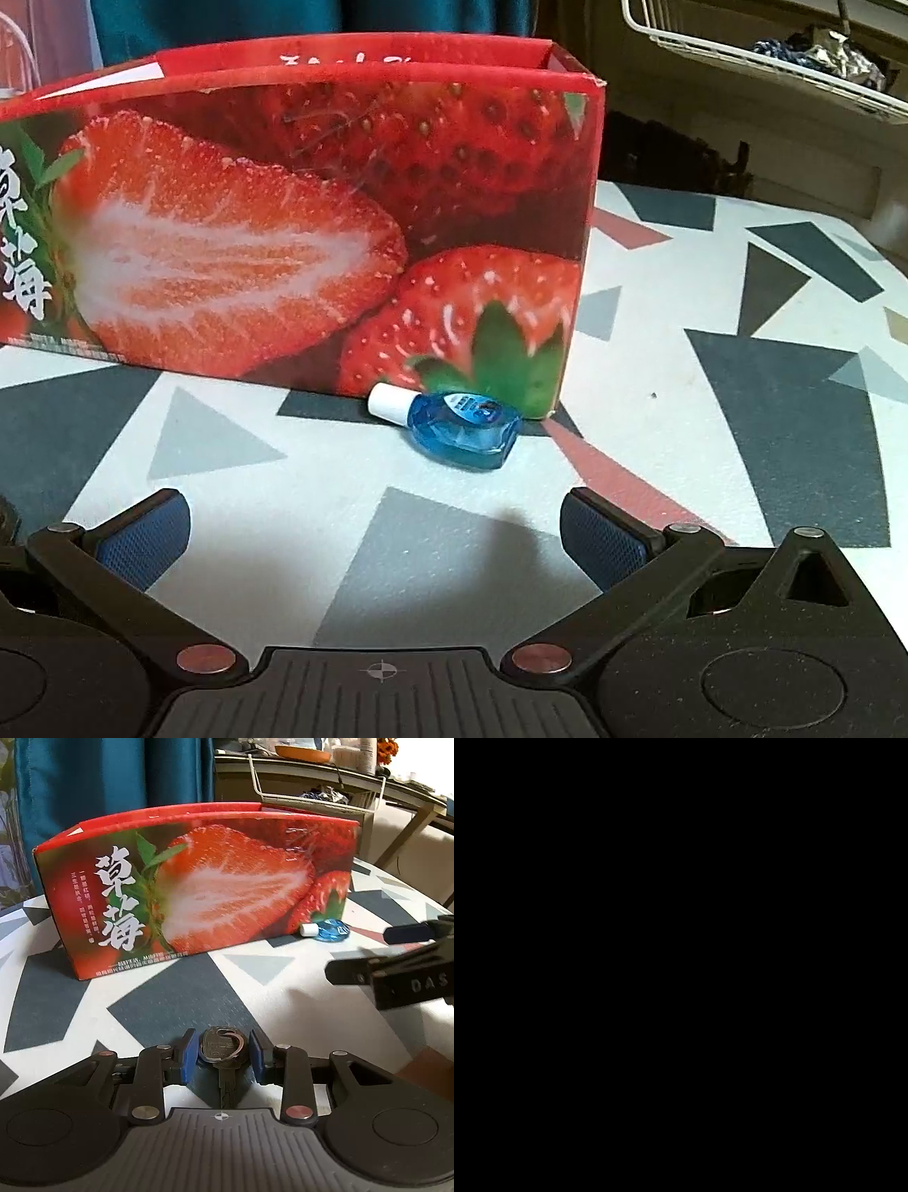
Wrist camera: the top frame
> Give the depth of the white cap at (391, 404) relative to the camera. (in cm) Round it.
21cm
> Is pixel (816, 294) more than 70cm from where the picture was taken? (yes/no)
no
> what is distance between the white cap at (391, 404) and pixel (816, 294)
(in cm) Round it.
31cm
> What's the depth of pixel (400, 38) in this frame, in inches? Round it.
13in
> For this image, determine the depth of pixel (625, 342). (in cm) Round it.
27cm
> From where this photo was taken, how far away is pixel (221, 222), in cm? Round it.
19cm
